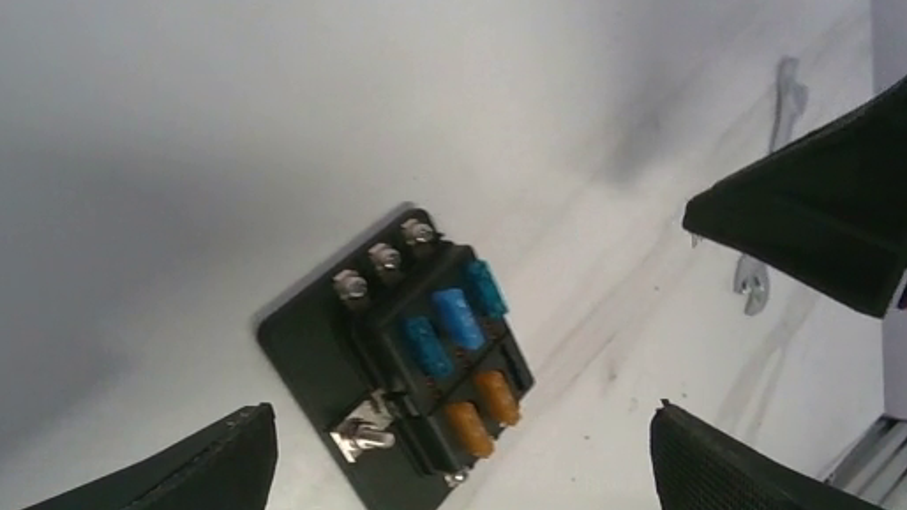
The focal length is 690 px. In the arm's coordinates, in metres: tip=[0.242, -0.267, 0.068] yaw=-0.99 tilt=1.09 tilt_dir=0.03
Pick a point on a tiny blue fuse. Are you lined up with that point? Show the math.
Tiny blue fuse: pixel (429, 353)
Spot straight below the gripper: (318, 397)
Error right in the picture ~ 0.021 m
Error up in the picture ~ 0.012 m
Picture right, in the arm's axes = (cos(yaw), sin(yaw)) = (cos(-0.99), sin(-0.99)) = (0.549, -0.836)
Picture up, in the arm's axes = (-sin(yaw), cos(yaw)) = (0.836, 0.549)
Move = error right * picture right + error up * picture up = 0.021 * (0.549, -0.836) + 0.012 * (0.836, 0.549) = (0.022, -0.011) m
Goal = tip + move = (0.242, -0.267) + (0.022, -0.011) = (0.264, -0.278) m
Length of the move = sqrt(0.022**2 + (-0.011)**2) = 0.025 m
Lined up (within 0.02 m)? 0.025 >= 0.02, so no
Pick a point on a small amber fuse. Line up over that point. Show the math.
Small amber fuse: pixel (500, 399)
Spot straight below the gripper: (318, 397)
Error right in the picture ~ 0.049 m
Error up in the picture ~ -0.004 m
Picture right, in the arm's axes = (cos(yaw), sin(yaw)) = (cos(-0.99), sin(-0.99)) = (0.549, -0.836)
Picture up, in the arm's axes = (-sin(yaw), cos(yaw)) = (0.836, 0.549)
Move = error right * picture right + error up * picture up = 0.049 * (0.549, -0.836) + (-0.004) * (0.836, 0.549) = (0.024, -0.043) m
Goal = tip + move = (0.242, -0.267) + (0.024, -0.043) = (0.266, -0.310) m
Length of the move = sqrt(0.024**2 + (-0.043)**2) = 0.049 m
Lined up already (within 0.02 m)? 0.049 >= 0.02, so no
